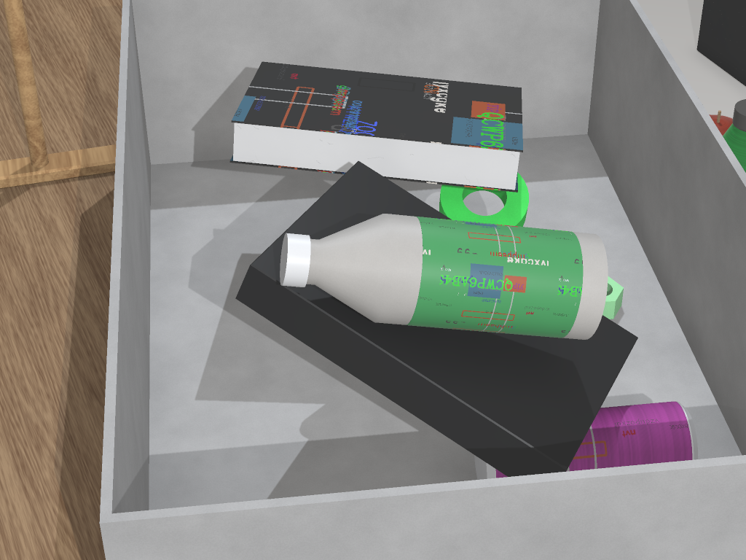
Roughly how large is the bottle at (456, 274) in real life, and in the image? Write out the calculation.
Actual size ~ 18.7 cm
Edge pixels: (280, 259), (607, 288)
Size in the image = sqrt((607 - 280)**2 + (288 - 259)**2) = 328 px
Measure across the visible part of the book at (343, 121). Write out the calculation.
Actual size ~ 20.0 cm
Edge pixels: (236, 110), (523, 140)
Size in the image = sqrt((523 - 236)**2 + (140 - 110)**2) = 289 px
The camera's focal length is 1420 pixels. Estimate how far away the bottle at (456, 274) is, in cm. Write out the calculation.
Distance from the camera = focal length * actual size / size in the image = 1420 * 18.7 / 328 = 81.0 cm
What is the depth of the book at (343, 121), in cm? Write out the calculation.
Distance from the camera = focal length * actual size / size in the image = 1420 * 20.0 / 289 = 98.3 cm
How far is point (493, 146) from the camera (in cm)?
97.0
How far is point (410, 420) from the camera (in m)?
0.97
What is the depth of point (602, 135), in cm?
122.8
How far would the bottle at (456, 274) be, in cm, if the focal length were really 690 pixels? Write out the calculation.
Distance from the camera = focal length * actual size / size in the image = 690 * 18.7 / 328 = 39.3 cm
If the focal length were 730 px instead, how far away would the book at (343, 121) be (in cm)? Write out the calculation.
Distance from the camera = focal length * actual size / size in the image = 730 * 20.0 / 289 = 50.5 cm
